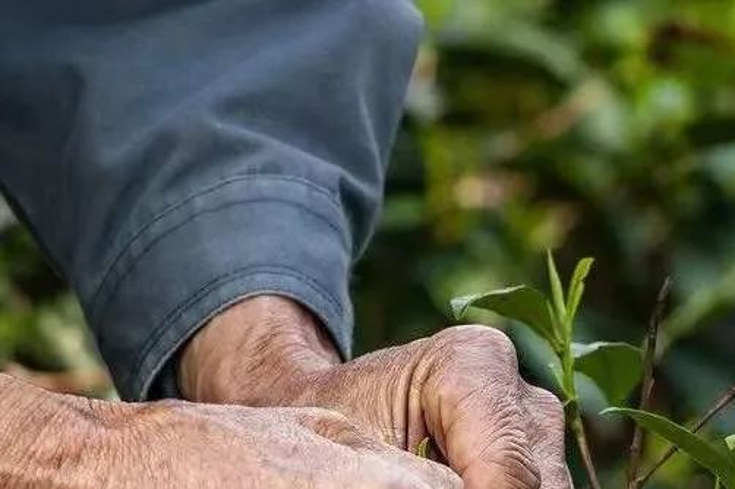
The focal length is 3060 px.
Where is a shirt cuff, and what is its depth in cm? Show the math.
Location: (221, 271)
Opposite edges: (95, 333), (344, 213)
Size in pixels = √((344 − 95)² + (333 − 213)²) = 276 px
True size ≈ 11.2 cm
Distance from the camera = focal length × true size / size in pixels = 3060 × 11.2 / 276 = 124.2 cm
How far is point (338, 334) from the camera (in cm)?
123.8
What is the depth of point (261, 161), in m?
1.251
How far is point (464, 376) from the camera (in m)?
1.021
